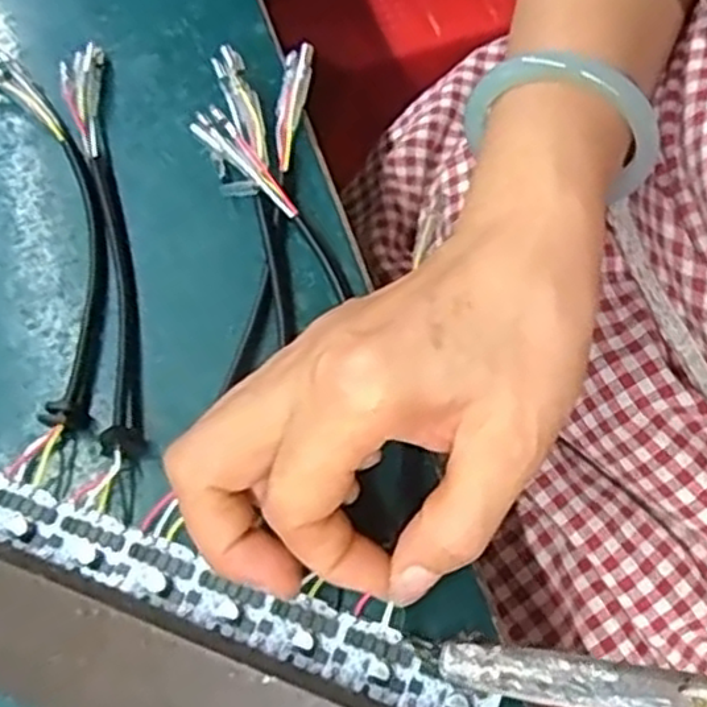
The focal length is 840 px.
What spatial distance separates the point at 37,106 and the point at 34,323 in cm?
9.4

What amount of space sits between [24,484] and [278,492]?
0.102 meters

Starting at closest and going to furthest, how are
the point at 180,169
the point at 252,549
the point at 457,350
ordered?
the point at 457,350 → the point at 252,549 → the point at 180,169

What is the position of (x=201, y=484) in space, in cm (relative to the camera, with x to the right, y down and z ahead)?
(-4.0, 3.5, 23.7)

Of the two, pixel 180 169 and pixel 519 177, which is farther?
pixel 180 169

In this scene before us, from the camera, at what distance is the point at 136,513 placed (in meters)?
0.283

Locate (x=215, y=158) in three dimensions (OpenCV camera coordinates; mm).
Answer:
(-51, -75, 328)

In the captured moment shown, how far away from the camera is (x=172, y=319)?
0.309 metres

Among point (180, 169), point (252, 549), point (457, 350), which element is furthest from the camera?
point (180, 169)

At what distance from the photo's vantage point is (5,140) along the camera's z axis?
347 millimetres

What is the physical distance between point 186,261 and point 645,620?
221 mm

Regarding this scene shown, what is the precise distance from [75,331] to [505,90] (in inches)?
6.79

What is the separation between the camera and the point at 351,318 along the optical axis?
0.774ft

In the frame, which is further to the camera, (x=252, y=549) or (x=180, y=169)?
(x=180, y=169)

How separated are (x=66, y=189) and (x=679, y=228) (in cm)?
23.4

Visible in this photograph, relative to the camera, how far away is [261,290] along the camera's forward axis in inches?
12.12

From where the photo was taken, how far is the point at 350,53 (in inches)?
25.21

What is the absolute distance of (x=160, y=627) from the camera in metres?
0.243

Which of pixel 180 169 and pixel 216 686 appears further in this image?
pixel 180 169

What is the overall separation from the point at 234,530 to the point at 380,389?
0.204 ft

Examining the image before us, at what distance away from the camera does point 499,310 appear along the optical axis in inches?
8.90

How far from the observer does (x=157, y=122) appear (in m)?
0.343

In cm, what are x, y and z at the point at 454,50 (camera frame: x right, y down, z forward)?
(8.1, -23.8, 65.0)
